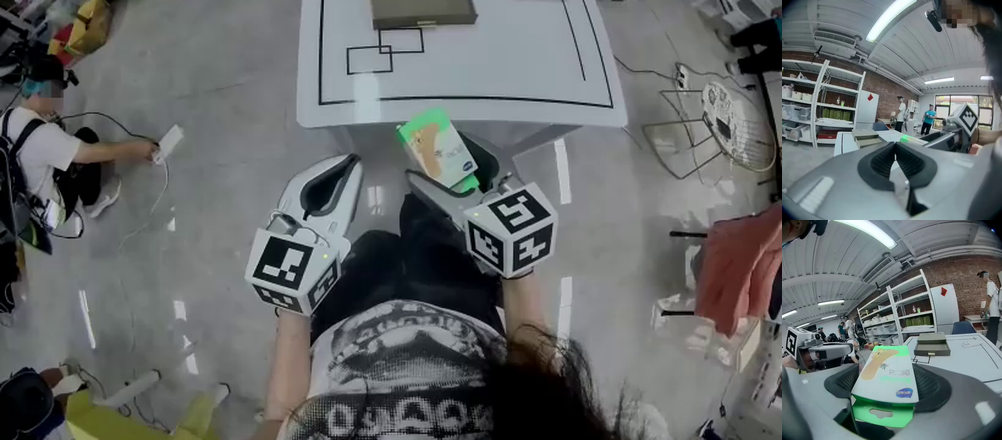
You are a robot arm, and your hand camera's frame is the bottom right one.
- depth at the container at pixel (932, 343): 50 cm
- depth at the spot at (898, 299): 224 cm
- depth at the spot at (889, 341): 220 cm
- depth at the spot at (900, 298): 223 cm
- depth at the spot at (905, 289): 196 cm
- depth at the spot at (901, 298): 224 cm
